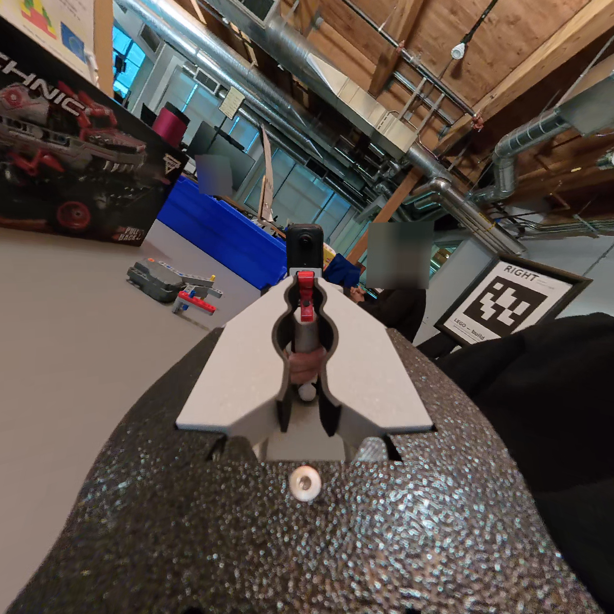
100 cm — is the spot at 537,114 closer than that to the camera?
nope

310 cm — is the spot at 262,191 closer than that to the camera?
yep

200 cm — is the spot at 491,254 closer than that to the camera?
nope

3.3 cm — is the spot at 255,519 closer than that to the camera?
nope

